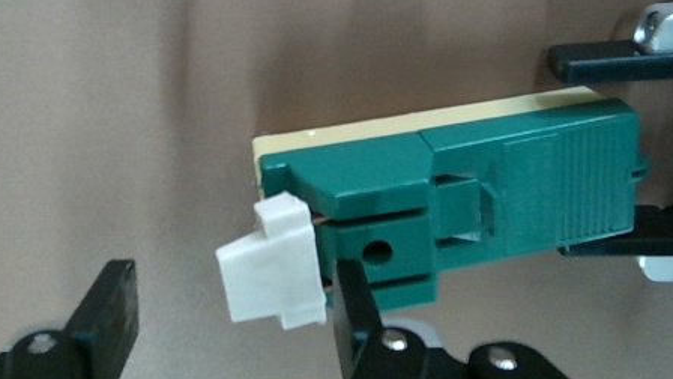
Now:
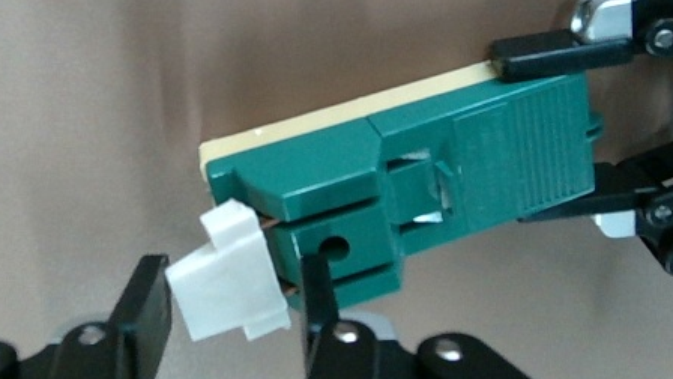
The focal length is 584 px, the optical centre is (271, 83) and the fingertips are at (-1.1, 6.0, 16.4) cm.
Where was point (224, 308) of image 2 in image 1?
[266, 295]
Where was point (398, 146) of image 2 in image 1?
[449, 162]
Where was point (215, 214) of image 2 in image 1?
[269, 203]
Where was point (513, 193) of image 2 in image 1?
[552, 223]
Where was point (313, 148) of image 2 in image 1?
[365, 154]
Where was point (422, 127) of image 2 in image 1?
[474, 147]
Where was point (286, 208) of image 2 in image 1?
[337, 207]
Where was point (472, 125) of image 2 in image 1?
[521, 152]
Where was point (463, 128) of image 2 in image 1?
[512, 153]
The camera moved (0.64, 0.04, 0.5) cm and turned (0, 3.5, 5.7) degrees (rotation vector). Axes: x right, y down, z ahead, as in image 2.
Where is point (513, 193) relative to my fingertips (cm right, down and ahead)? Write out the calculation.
In image 1: (552, 223)
Lens distortion: small, but the shift is too small to rely on once the turn is undone
Estimated depth ≈ 17.9 cm
Right of the camera = (x − centre x) × depth / focal length = (513 − 271) × 17.9 / 584 = 7.4 cm
Down from the camera = (y − centre y) × depth / focal length = (193 − 83) × 17.9 / 584 = 3.4 cm
From the fingertips = (right, down, depth) − fingertips = (7.4, 3.4, 17.9) − (-1.1, 6.0, 16.4) = (8.5, -2.6, 1.5) cm
Between the fingers? no
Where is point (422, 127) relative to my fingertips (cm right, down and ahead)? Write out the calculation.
In image 1: (474, 147)
Lens distortion: small
Without the rotation = (474, 147) rotated by (0, -3.5, -5.7) degrees = (440, 127)
Shift in x = 440 − 422 = 18 px
Pixels from centre = 440 − 271 = 169 px
Depth = (focal length × move right − pixels from centre × move ahead) / shift = (584 × 0.64 − 169 × 0.5) / 18 = (373.76 − 84.5) / 18 = 289.26 / 18 = 16.1 cm
Right of the camera = (x − centre x) × depth / focal length = (422 − 271) × 16.1 / 584 = 4.2 cm
Down from the camera = (y − centre y) × depth / focal length = (127 − 83) × 16.1 / 584 = 1.2 cm
From the fingertips = (right, down, depth) − fingertips = (4.2, 1.2, 16.1) − (-1.1, 6.0, 16.4) = (5.3, -4.8, -0.3) cm
Between the fingers? no
